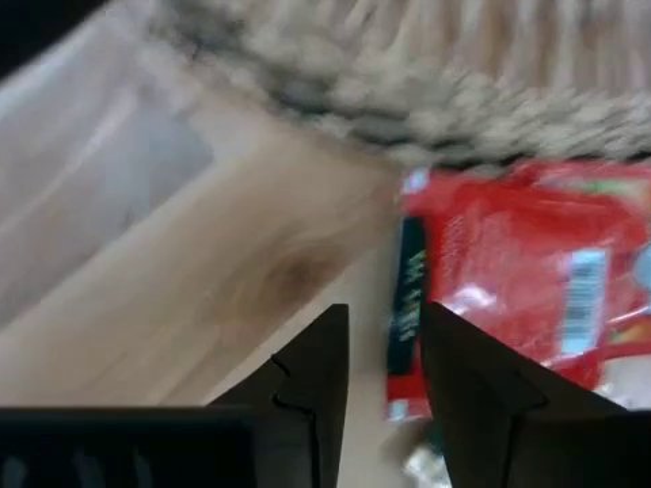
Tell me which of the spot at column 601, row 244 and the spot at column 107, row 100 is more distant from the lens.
the spot at column 601, row 244
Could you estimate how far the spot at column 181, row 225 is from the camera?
0.11 meters
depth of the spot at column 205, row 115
0.11 meters
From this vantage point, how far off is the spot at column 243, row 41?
0.11 meters
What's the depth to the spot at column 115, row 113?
0.10 meters
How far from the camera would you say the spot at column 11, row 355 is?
0.10 meters
